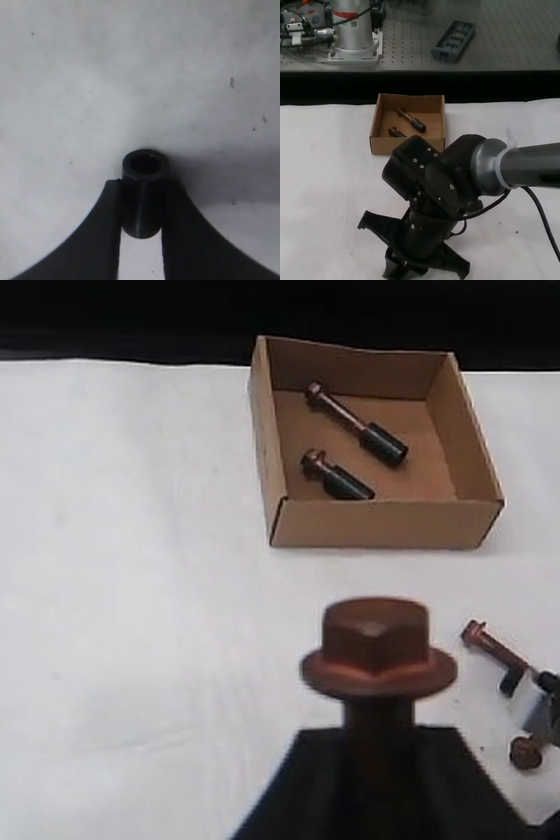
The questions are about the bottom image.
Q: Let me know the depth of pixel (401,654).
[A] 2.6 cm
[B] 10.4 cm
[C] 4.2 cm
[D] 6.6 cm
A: B
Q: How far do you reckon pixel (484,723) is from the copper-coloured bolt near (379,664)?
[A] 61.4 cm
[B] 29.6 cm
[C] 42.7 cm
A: C
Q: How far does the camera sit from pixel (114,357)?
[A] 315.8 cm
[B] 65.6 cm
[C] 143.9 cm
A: B
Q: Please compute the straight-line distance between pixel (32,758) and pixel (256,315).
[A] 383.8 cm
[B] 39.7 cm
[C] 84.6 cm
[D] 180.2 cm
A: B
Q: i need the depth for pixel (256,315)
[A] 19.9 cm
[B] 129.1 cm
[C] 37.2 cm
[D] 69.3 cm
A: D
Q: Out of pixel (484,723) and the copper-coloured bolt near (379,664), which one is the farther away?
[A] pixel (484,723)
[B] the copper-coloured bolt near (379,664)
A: A
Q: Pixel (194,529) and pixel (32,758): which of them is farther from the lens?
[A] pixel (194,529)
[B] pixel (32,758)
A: A
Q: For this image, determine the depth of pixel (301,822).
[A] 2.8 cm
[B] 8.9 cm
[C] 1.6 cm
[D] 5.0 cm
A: B
